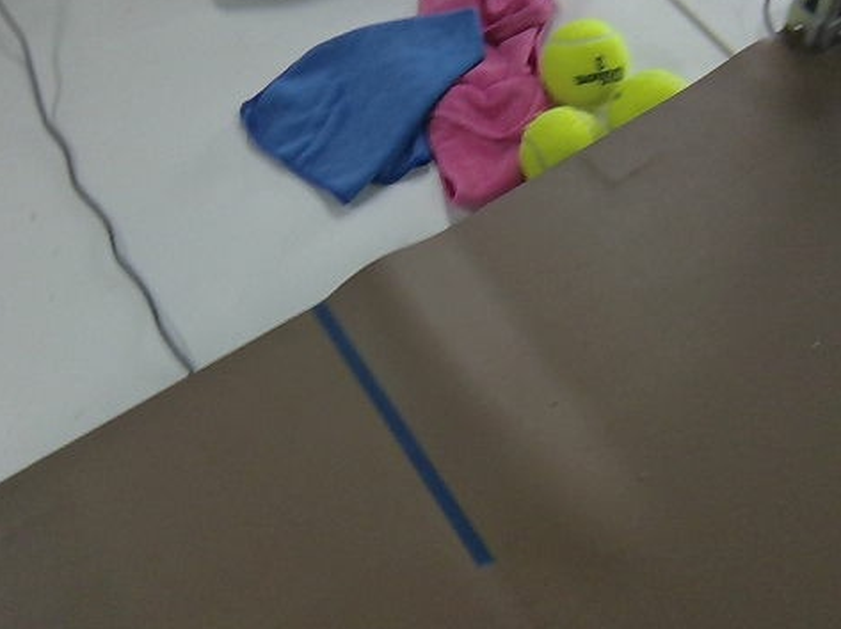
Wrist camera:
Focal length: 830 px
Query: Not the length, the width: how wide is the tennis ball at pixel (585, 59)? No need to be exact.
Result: 7 cm.
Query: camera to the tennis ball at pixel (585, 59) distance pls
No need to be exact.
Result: 66 cm.
